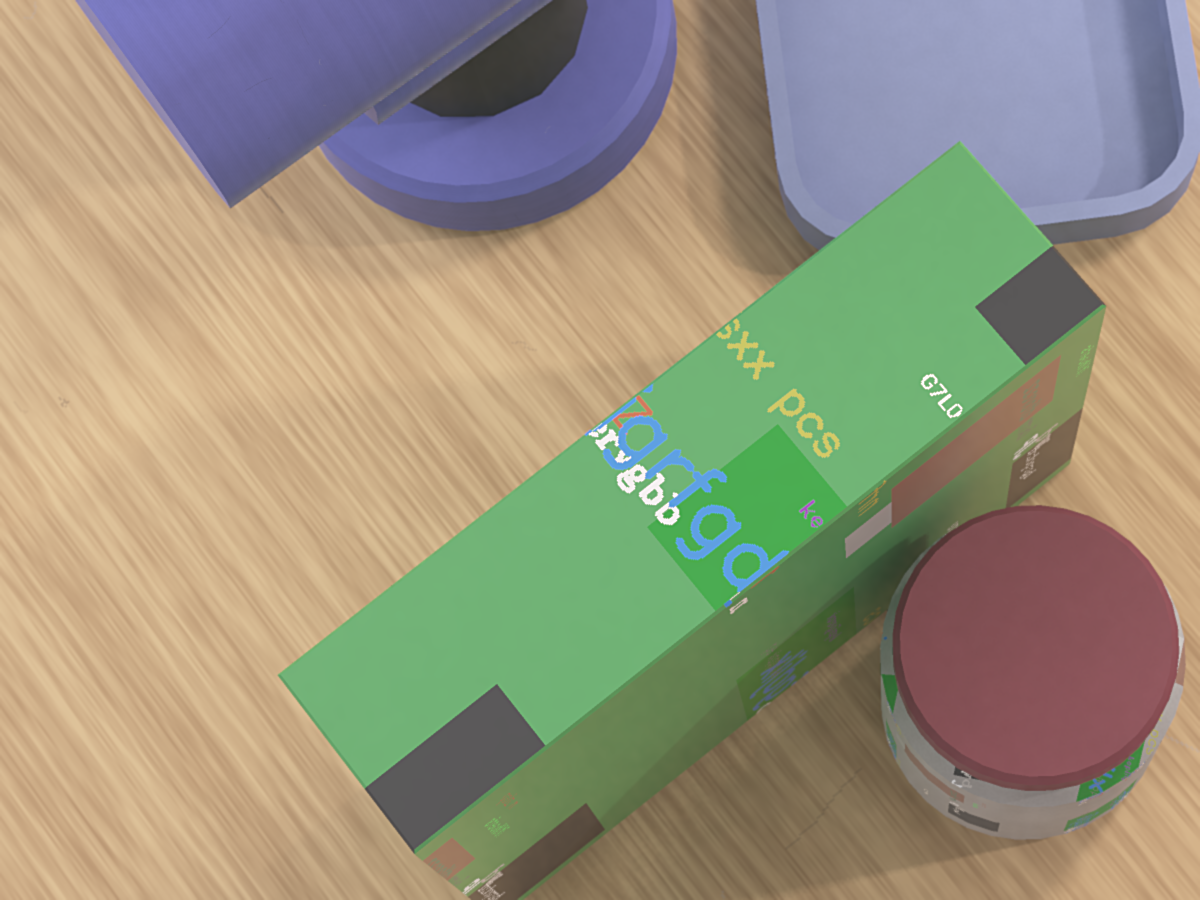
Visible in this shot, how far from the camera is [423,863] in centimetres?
90.0

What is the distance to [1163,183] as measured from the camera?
90.8cm

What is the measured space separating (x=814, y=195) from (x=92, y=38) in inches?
9.21

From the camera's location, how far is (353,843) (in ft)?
2.964

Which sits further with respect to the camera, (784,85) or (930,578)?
(784,85)

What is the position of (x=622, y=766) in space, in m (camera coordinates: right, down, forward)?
(0.006, 0.085, 0.827)

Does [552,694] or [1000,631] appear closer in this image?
[552,694]

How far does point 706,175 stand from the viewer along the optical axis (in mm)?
944

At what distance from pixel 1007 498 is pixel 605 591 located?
181 mm

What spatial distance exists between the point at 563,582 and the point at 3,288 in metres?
0.283

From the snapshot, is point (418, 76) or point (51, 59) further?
point (51, 59)

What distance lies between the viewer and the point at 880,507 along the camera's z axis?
77.3 centimetres

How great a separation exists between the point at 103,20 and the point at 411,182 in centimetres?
19.6

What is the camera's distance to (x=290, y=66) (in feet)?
2.451

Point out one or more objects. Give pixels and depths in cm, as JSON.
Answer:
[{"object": "jar", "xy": [1029, 671], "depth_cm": 80.2}]

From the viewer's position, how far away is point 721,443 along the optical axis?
756mm

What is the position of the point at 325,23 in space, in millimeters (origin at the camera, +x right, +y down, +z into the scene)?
(-66, -103, 746)

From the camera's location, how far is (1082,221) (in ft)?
2.985
